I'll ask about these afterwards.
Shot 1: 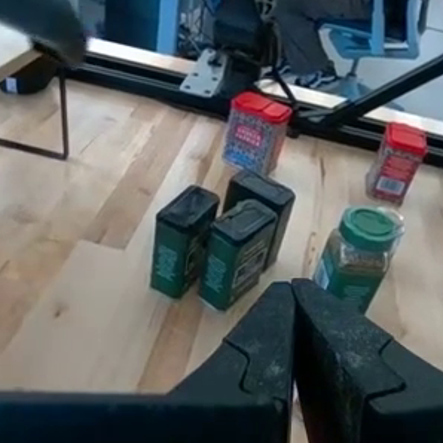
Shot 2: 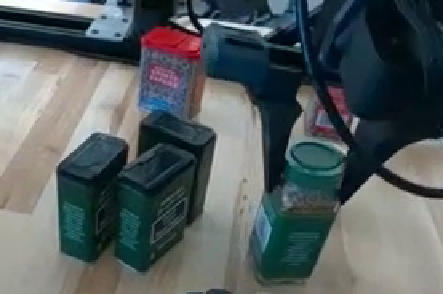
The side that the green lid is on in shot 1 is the right.
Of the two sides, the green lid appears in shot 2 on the right.
